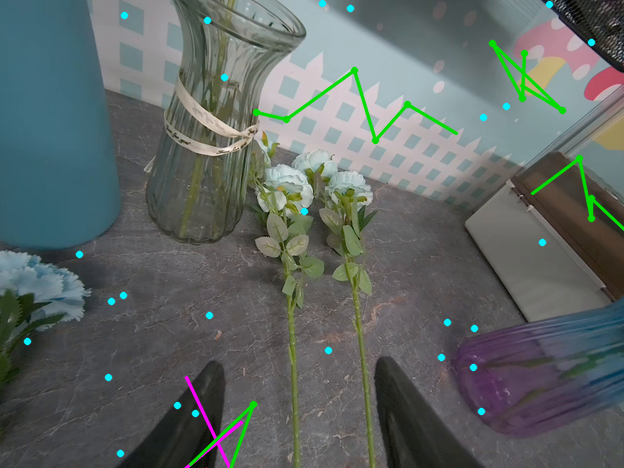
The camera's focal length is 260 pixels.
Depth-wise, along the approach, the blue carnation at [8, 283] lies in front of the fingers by 2.7 inches.
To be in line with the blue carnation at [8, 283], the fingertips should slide 7.1 inches left.
